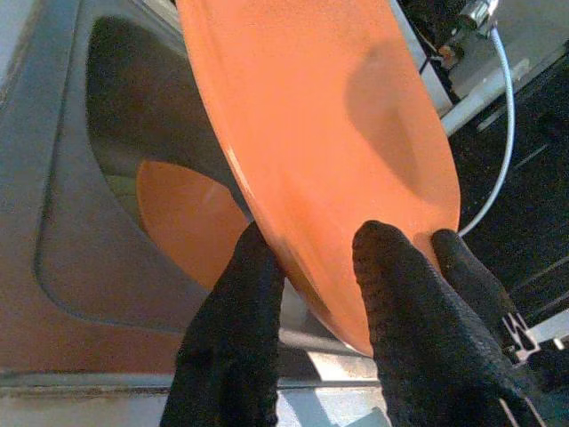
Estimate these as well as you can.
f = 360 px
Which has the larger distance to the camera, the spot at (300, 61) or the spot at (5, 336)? The spot at (300, 61).
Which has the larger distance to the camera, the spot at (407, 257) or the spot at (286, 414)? The spot at (286, 414).
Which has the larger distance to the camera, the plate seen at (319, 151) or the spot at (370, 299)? The plate seen at (319, 151).
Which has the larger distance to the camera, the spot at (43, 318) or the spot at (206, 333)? The spot at (43, 318).
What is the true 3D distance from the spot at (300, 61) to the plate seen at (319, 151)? 0.04m.
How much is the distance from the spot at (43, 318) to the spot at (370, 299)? 0.10m.
